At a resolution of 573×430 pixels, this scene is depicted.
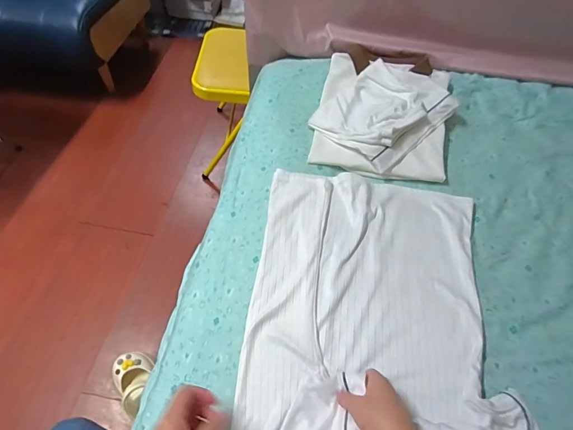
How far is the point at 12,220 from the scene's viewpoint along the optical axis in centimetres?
140.3

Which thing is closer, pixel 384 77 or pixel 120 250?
pixel 384 77

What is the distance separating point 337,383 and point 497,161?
0.58 m

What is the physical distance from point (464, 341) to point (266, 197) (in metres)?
0.41

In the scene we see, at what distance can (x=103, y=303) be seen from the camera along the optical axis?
4.019 feet

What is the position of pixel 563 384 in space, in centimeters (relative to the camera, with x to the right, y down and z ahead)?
(39.8, 24.4, 53.7)

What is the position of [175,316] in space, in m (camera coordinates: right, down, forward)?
(-0.190, 0.174, 0.643)

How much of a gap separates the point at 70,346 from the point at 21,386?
15.3 cm

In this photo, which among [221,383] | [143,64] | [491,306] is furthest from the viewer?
[143,64]

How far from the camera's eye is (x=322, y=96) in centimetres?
86.0

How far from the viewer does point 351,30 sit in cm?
92.4

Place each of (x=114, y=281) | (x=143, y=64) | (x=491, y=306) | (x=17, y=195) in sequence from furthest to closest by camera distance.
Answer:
(x=143, y=64) > (x=17, y=195) > (x=114, y=281) > (x=491, y=306)

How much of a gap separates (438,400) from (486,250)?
282mm

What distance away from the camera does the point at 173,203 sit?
1479 millimetres

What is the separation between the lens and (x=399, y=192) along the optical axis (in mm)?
725

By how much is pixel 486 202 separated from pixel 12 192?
165.3 centimetres

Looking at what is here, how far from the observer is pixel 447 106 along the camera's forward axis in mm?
817

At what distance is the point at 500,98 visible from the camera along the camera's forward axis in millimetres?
891

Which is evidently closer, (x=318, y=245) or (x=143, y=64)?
(x=318, y=245)

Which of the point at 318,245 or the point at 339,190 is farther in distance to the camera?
the point at 339,190

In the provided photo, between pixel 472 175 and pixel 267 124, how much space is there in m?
0.45

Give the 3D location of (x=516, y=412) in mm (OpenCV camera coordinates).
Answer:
(300, 259, 489)

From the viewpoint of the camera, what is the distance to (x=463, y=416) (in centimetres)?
50.1
